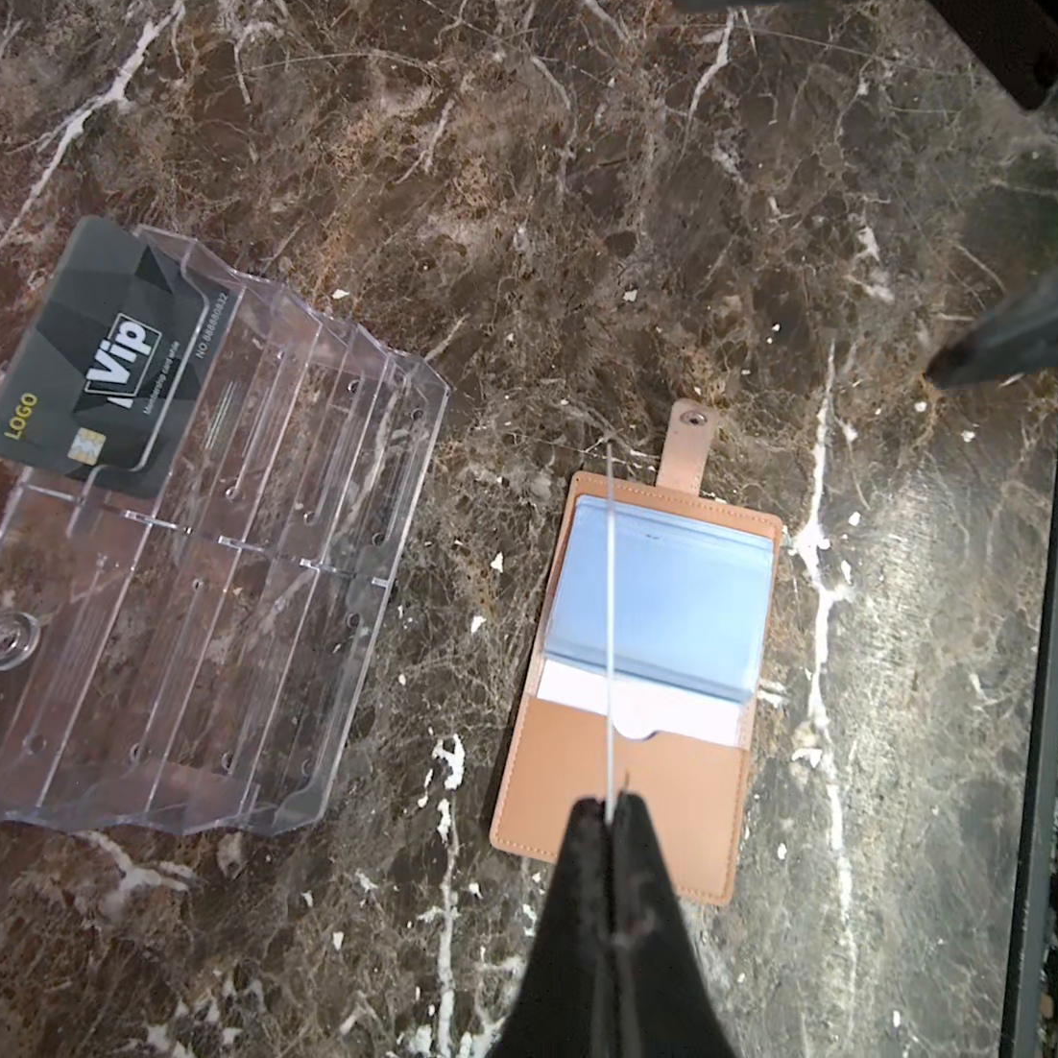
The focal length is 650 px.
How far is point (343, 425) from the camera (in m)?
0.332
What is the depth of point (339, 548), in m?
0.316
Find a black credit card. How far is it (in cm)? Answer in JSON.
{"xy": [91, 407], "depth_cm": 23.7}
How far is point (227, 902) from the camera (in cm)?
27.8
